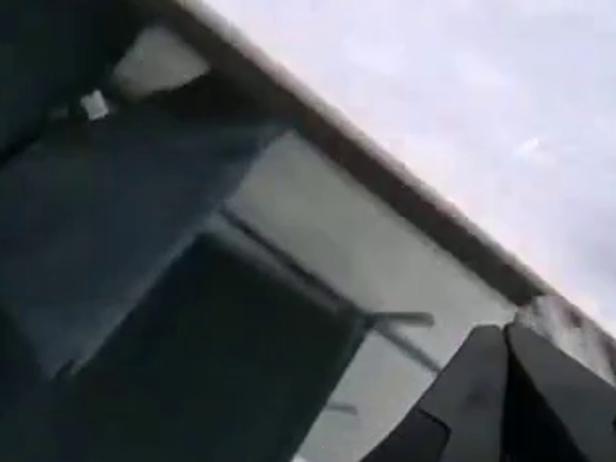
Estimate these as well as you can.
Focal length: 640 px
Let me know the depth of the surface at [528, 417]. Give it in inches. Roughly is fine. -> About 3 inches from the camera.
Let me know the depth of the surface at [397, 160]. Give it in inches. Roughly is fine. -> About 9 inches from the camera.
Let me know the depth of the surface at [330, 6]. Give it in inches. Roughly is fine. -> About 8 inches from the camera.
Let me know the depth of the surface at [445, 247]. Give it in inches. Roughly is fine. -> About 10 inches from the camera.
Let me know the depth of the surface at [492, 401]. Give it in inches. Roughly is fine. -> About 3 inches from the camera.
